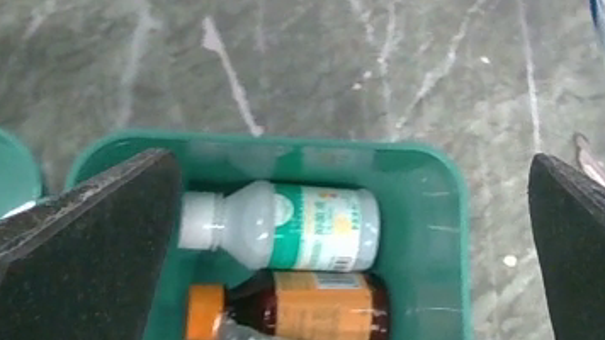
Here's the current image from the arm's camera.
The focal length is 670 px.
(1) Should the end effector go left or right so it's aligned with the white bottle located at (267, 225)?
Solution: For the white bottle located at (267, 225), it's left.
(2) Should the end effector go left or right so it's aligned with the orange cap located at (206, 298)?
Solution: For the orange cap located at (206, 298), it's left.
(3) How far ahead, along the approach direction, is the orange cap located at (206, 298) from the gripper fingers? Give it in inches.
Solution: 1.8 inches from the fingertips.
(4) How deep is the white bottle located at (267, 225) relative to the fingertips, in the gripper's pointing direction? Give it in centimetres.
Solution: It's 7.8 centimetres.
